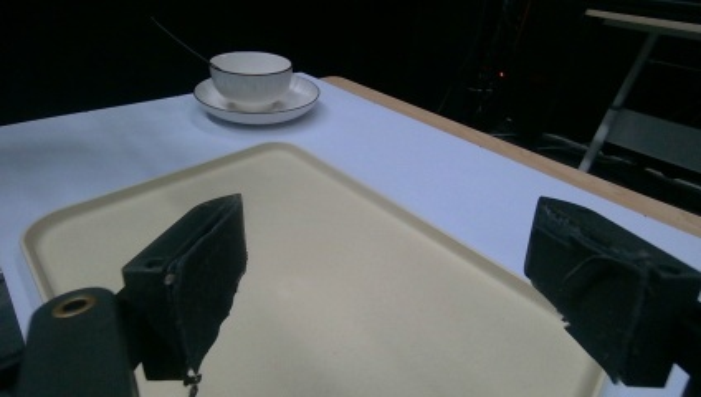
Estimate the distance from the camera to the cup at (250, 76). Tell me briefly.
45.5cm or so.

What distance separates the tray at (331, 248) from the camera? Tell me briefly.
I'd say 30.5cm.

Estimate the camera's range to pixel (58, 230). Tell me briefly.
It's 29.3cm away.

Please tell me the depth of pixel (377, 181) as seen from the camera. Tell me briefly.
The camera is 40.3cm from pixel (377, 181).

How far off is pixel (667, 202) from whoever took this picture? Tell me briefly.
The depth is 161.1cm.

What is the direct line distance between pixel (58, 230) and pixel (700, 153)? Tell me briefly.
Just about 187.8cm.

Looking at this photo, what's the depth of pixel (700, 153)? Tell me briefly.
I'd say 133.7cm.

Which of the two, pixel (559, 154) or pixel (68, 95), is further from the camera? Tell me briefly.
Pixel (559, 154) is further away.

